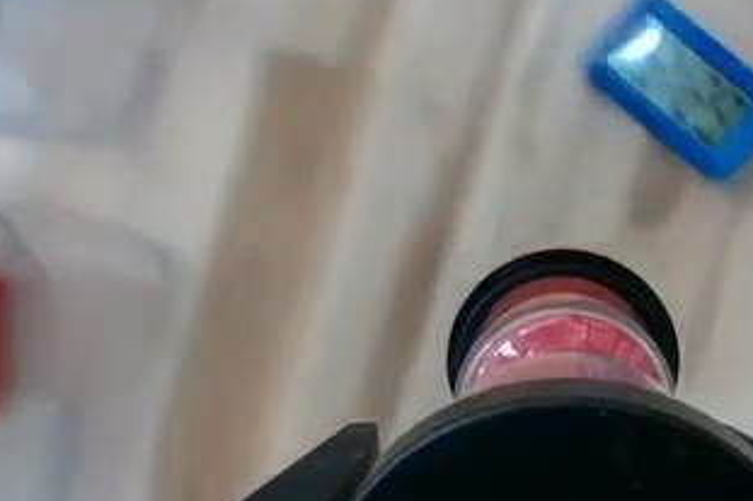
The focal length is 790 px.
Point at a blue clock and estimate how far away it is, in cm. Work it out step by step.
Pixel: (664, 71)
Edges: (649, 132), (720, 43)
Size in the image = √((720 − 649)² + (132 − 43)²) = 114 px
Physical size ≈ 3.7 cm
Distance = focal length × physical size / size in the image = 790 × 3.7 / 114 = 25.6 cm
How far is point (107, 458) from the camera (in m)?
0.308
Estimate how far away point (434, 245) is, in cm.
28.9
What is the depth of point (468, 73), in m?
0.282
